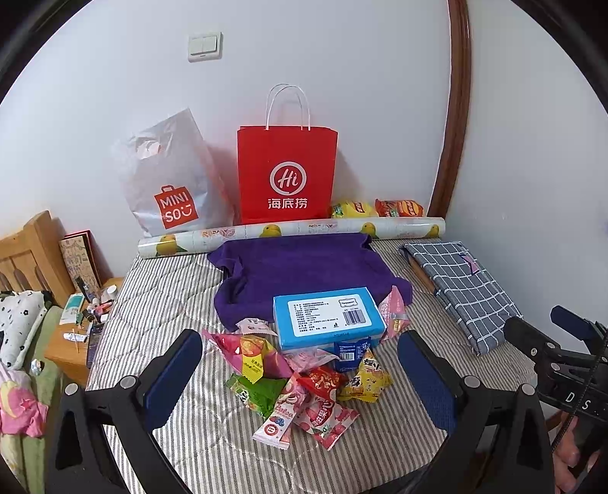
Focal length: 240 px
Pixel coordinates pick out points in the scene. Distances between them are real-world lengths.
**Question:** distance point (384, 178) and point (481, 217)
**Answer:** 0.366 m

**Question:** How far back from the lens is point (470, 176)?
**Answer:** 0.647 m

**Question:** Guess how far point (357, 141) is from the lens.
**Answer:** 0.643 m

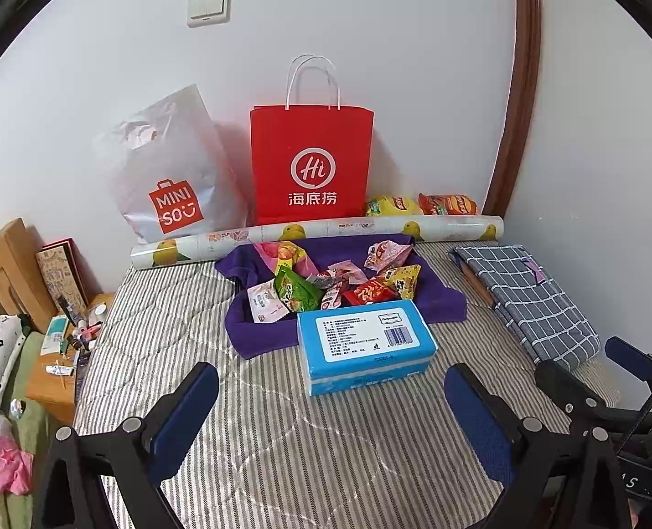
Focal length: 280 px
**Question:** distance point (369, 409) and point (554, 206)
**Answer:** 0.714 m

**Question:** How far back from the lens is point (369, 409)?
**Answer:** 0.298 m

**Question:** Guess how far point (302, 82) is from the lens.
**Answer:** 0.513 m

